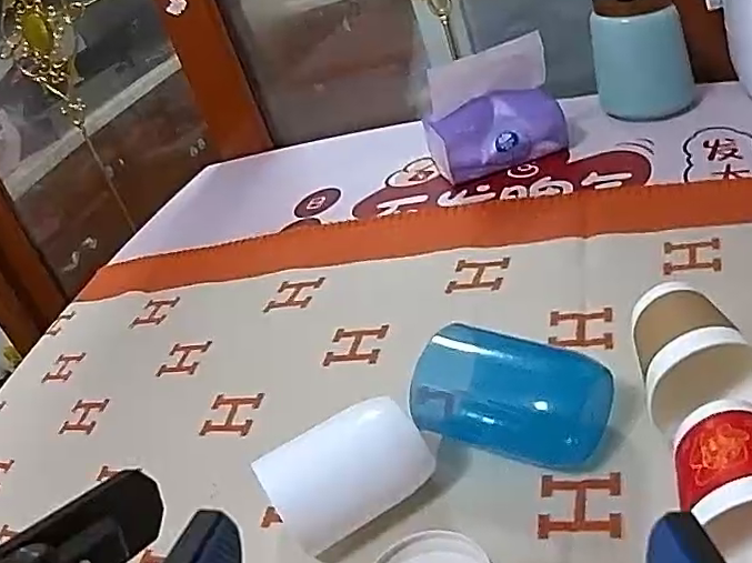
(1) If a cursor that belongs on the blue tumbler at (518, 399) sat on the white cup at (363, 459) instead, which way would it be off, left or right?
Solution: Left
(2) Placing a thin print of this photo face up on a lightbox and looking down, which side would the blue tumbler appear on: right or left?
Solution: Right
